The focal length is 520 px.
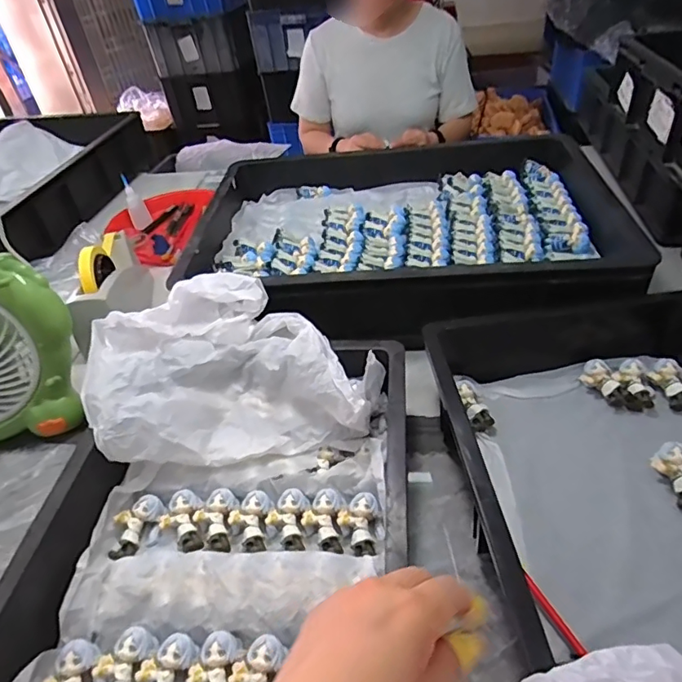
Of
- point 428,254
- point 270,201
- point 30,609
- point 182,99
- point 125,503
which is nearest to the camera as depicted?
point 30,609

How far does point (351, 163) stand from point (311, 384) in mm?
536

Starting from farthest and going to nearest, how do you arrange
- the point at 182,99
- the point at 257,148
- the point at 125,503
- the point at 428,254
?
1. the point at 182,99
2. the point at 257,148
3. the point at 428,254
4. the point at 125,503

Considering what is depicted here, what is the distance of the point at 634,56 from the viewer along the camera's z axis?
2.342 ft

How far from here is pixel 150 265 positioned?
89.7cm

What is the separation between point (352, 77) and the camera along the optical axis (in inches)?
44.67

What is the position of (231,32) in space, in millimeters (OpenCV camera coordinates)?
(-428, -1204, 2014)

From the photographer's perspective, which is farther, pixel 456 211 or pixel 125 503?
pixel 456 211

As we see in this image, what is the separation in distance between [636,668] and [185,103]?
2400 mm

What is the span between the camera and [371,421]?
57.6 cm

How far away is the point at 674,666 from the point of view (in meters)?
0.27

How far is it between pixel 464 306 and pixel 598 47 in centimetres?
116.3

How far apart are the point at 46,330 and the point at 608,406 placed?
604 mm

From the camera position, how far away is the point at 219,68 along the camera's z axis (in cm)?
207.0

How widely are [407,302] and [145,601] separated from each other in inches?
16.89

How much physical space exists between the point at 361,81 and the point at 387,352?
2.689ft

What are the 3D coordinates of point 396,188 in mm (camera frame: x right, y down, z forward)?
(96, -262, 885)

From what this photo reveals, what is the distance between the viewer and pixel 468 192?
0.80m

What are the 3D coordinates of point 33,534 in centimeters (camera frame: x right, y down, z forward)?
(-24.7, 15.6, 41.5)

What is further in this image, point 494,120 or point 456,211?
point 494,120

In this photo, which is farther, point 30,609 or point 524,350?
point 524,350

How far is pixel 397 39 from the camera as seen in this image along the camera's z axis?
1052 mm

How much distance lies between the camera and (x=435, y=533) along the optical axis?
0.48 metres
